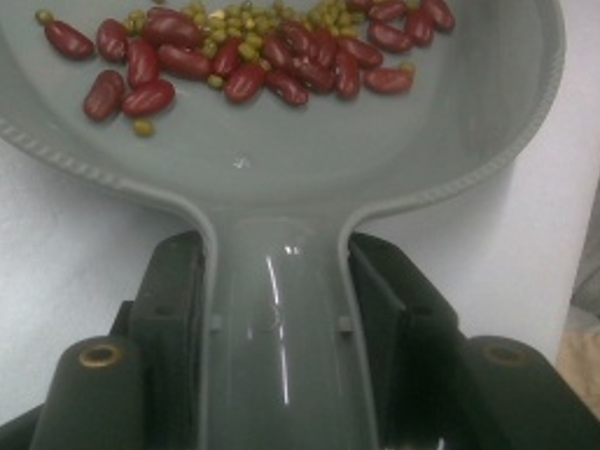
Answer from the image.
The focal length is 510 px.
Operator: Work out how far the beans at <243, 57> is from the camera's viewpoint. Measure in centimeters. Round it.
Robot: Looks like 17 centimeters.
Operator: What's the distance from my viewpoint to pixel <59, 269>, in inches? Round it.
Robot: Depth: 5 inches.
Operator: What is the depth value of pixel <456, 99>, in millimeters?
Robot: Pixel <456, 99> sits about 175 millimeters away.
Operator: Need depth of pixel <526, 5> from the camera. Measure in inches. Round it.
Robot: That's 7 inches.
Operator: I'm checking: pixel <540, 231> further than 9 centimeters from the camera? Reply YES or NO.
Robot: YES
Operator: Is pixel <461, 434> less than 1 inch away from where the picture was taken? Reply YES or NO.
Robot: NO
